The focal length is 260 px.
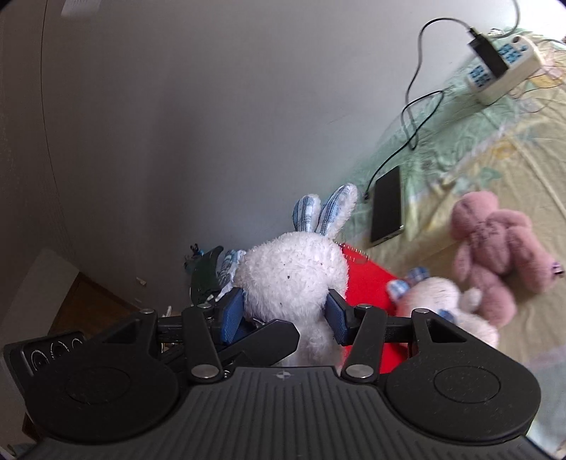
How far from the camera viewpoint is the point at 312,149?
67.5 cm

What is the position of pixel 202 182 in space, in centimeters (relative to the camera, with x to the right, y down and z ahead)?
(-27.6, -15.9, 84.5)

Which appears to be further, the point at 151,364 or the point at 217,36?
the point at 217,36

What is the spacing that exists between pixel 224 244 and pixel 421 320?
3.428 feet

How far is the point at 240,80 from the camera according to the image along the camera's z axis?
56.4 cm

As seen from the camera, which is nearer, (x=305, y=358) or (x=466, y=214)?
(x=305, y=358)

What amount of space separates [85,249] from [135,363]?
2113mm

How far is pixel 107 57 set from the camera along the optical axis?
1.725 feet

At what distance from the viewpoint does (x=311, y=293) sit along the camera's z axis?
12.6 cm

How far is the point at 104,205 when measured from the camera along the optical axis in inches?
42.63

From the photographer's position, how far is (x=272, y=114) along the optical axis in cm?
62.1

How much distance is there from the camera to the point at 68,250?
1.744 m

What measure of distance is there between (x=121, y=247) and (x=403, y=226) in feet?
5.006

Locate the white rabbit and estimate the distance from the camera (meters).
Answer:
(294, 272), 0.131 meters

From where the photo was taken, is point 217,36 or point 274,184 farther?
point 274,184

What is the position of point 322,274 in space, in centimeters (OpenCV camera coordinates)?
(1.9, 2.3, 13.4)

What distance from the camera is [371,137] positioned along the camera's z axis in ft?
1.995

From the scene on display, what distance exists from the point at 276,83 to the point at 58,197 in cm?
149.5
